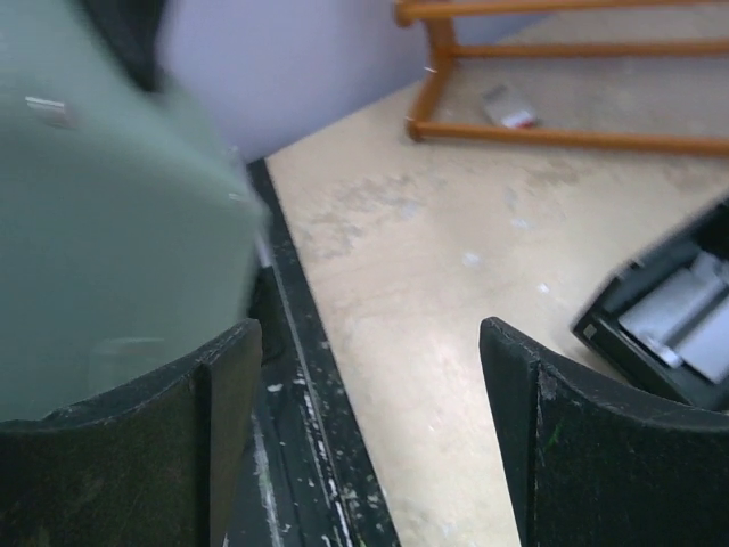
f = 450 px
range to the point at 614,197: 48.6 centimeters
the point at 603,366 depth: 39.6 centimeters
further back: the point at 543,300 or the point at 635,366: the point at 543,300
